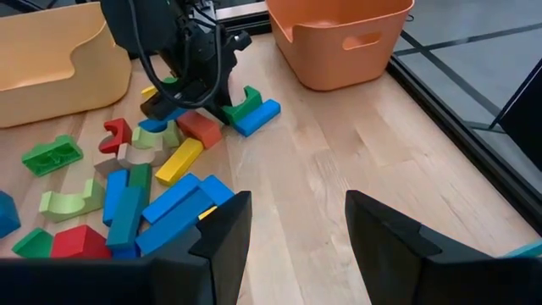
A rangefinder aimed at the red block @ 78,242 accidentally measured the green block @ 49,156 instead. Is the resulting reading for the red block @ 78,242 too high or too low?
Too high.
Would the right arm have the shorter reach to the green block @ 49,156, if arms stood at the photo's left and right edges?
No.
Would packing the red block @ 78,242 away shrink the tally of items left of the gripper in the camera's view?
Yes.
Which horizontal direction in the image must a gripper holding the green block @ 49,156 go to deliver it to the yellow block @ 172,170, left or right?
Right.
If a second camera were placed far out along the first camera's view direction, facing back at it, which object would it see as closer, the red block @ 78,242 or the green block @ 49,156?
The green block.
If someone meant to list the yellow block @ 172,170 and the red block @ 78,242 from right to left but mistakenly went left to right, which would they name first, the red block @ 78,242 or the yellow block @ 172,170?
The red block.
